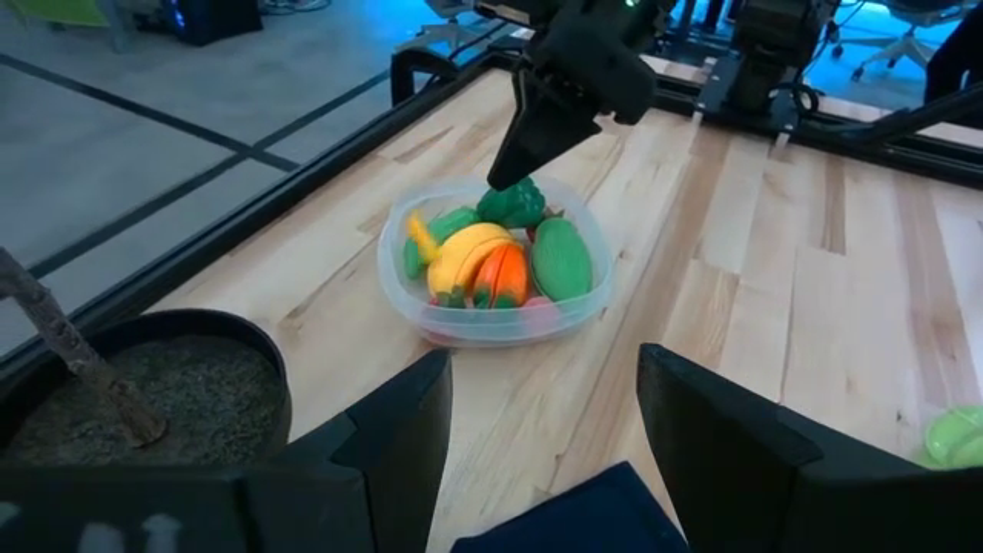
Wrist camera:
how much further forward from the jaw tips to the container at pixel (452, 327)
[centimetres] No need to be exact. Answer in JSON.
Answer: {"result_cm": 20}
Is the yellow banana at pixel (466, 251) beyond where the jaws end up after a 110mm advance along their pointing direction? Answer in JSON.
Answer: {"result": true}
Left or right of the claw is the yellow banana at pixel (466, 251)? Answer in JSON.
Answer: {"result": "left"}
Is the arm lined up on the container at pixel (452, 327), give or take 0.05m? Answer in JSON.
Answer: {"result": false}
